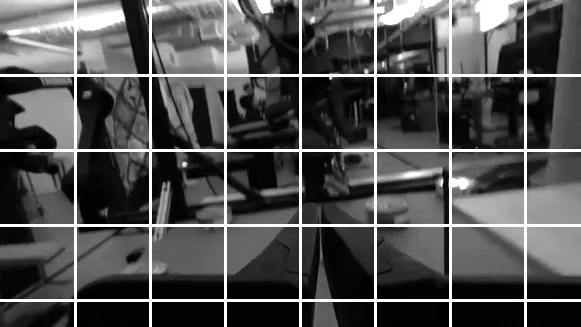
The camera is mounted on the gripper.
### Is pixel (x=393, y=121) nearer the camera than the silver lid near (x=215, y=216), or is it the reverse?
The silver lid near (x=215, y=216).

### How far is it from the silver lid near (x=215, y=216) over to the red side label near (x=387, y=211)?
38 centimetres.

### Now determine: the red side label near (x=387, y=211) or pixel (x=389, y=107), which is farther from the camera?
Pixel (x=389, y=107).

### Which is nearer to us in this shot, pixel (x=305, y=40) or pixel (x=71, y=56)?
Pixel (x=305, y=40).

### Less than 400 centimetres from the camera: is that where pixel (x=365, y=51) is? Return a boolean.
False

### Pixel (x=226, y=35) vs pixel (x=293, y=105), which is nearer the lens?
Pixel (x=293, y=105).

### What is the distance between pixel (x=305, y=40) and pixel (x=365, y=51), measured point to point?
540 centimetres.

